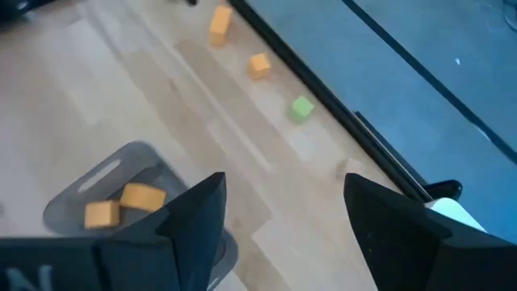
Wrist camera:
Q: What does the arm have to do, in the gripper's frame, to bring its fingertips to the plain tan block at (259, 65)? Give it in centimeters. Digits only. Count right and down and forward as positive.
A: -0.8, -2.6, 37.6
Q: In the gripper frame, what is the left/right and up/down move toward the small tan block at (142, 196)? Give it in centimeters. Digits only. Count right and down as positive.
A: -17.0, 13.7
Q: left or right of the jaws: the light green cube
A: right
